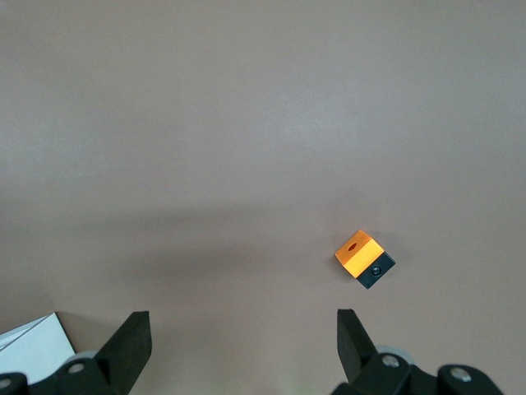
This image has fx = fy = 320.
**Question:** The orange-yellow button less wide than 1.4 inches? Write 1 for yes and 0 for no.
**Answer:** 0

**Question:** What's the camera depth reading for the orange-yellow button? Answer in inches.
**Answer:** The camera is separated from the orange-yellow button by 22.0 inches.

